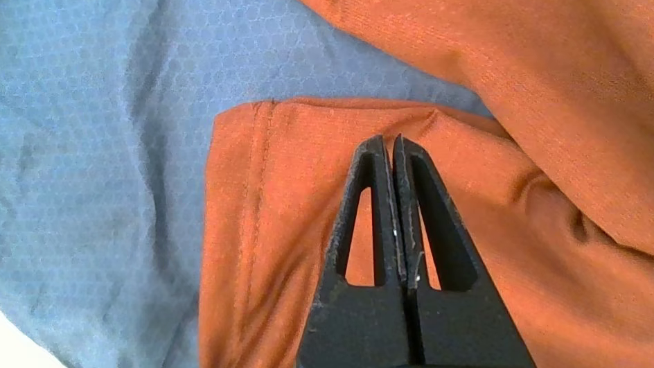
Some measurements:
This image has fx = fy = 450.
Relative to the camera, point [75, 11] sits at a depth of 24.4 centimeters.
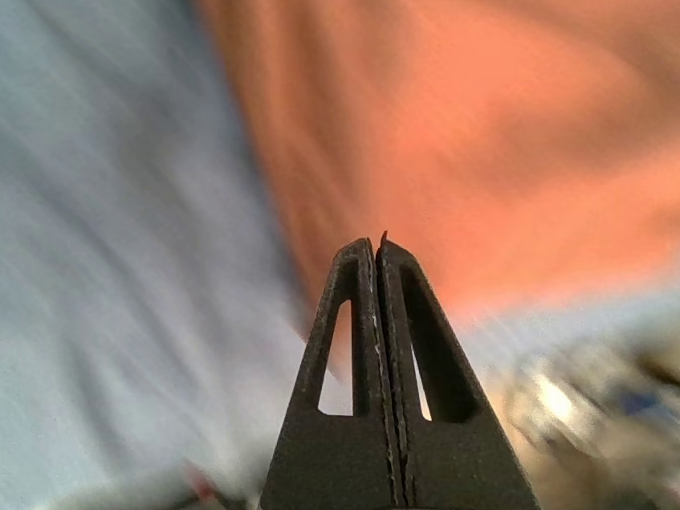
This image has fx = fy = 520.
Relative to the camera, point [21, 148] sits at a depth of 12.1 centimeters.
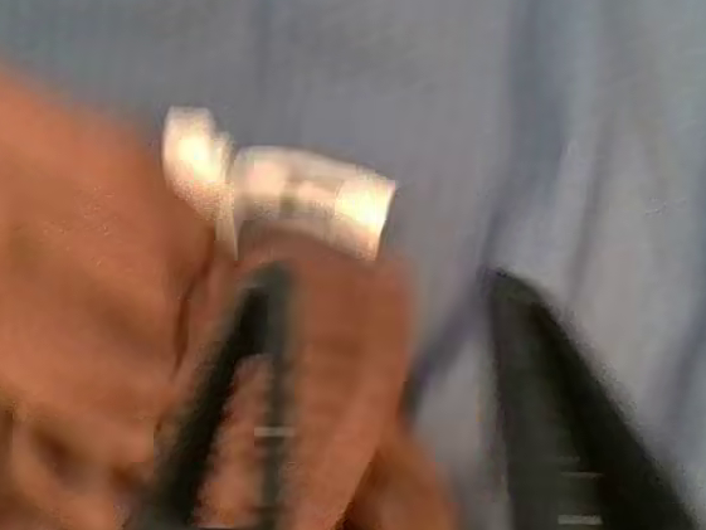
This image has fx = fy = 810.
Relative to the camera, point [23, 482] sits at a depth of 18.2 centimeters.
